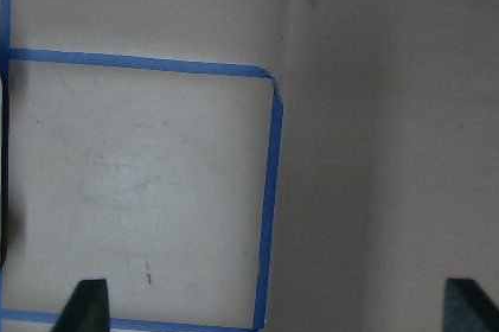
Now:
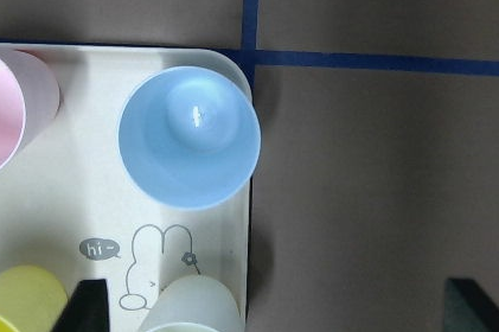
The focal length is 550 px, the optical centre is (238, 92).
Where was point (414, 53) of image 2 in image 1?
[131, 54]
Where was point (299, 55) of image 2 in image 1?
[42, 53]
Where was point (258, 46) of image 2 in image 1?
[12, 45]
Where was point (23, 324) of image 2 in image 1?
out of view
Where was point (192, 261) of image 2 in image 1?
out of view
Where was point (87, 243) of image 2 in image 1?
out of view
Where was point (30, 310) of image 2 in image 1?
out of view
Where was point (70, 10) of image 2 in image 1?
out of view
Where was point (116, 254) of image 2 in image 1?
out of view
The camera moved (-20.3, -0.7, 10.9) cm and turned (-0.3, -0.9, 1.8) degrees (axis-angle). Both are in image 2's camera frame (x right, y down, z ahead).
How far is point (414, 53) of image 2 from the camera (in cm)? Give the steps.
Same point in image 1: (131, 54)
Lens distortion: small
Without the rotation = (131, 54) rotated by (0.3, 0.9, -1.8) degrees = (139, 54)
Disparity in x = 139 - 414 = -275 px
Pixels from centre = 139 - 238 = -99 px
Depth = (focal length * move right - pixels from centre * move ahead) / disparity = (550 * (-20.3) - (-99) * 10.9) / (-275) = (-11165 - (-1079.1)) / (-275) = -10085.9 / (-275) = 36.7 cm
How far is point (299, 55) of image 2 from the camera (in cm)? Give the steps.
Same point in image 1: (42, 53)
Lens distortion: small
Without the rotation = (42, 53) rotated by (0.3, 0.9, -1.8) degrees = (50, 56)
Disparity in x = 50 - 299 = -249 px
Pixels from centre = 50 - 238 = -188 px
Depth = (focal length * move right - pixels from centre * move ahead) / disparity = (550 * (-20.3) - (-188) * 10.9) / (-249) = (-11165 - (-2049.2)) / (-249) = -9115.8 / (-249) = 36.6 cm
